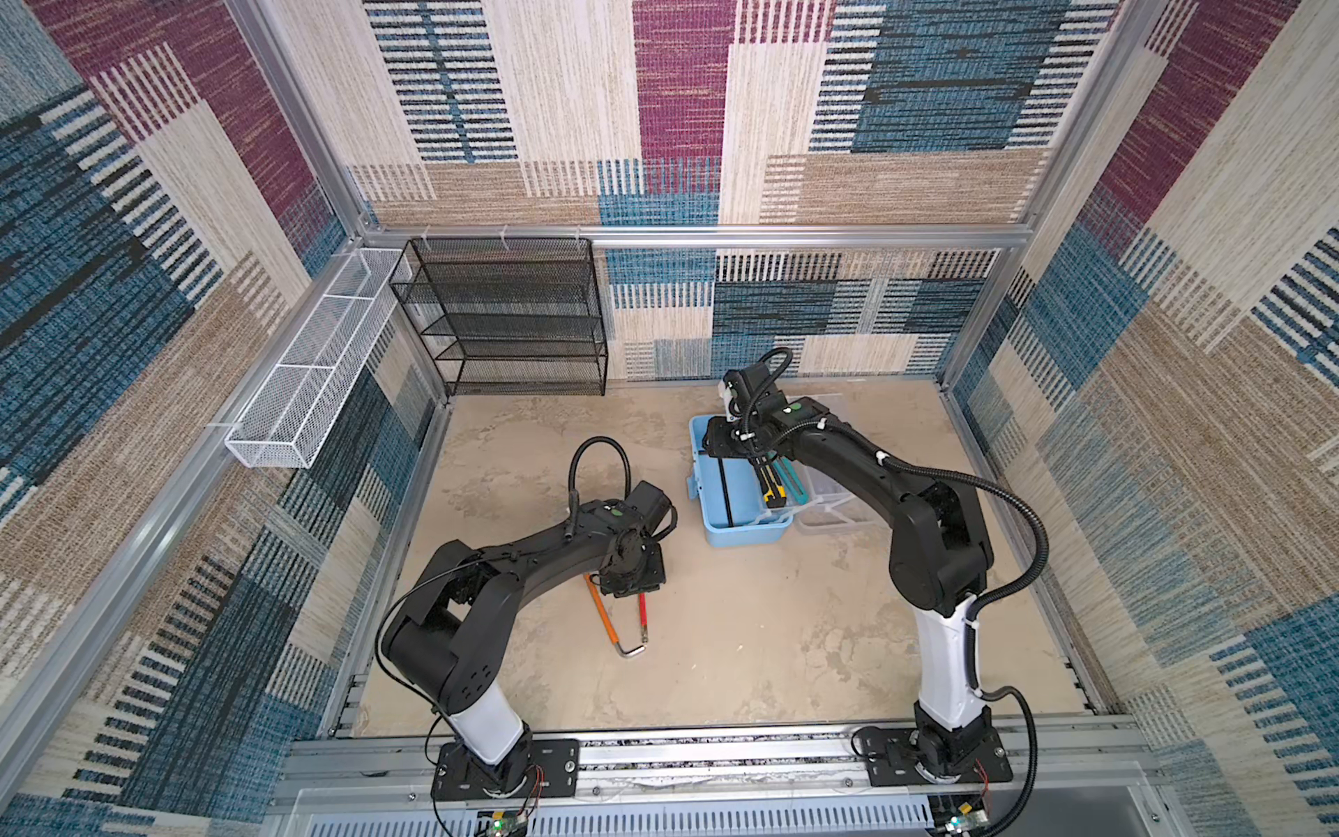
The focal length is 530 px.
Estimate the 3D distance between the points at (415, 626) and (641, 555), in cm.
35.1
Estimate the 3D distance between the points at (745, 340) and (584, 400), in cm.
39.2
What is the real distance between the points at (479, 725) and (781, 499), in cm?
57.4
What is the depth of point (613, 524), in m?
0.66
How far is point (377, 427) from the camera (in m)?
1.02
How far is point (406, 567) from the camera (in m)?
0.96
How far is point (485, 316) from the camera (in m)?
1.13
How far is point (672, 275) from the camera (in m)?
1.06
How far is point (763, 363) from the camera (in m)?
0.76
